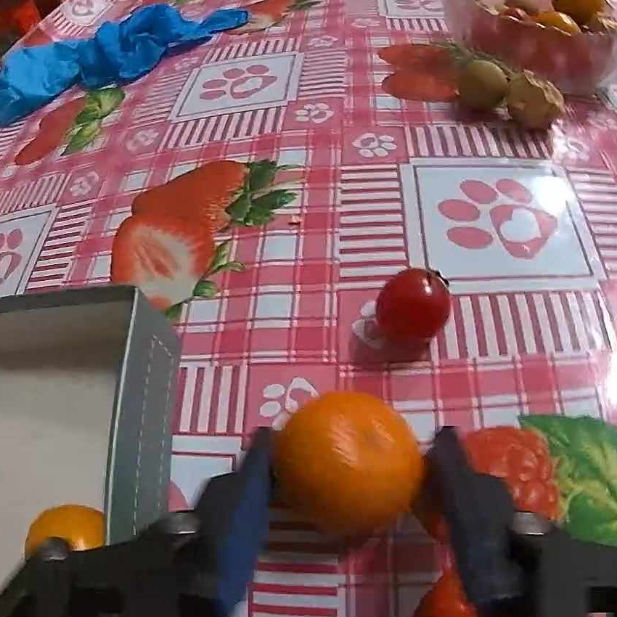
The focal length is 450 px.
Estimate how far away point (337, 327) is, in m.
0.15
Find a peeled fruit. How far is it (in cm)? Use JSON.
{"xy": [481, 86], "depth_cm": 19.3}
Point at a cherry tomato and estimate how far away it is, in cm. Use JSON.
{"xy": [413, 306], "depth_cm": 13.2}
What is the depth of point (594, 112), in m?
0.21
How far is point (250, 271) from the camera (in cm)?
16.4
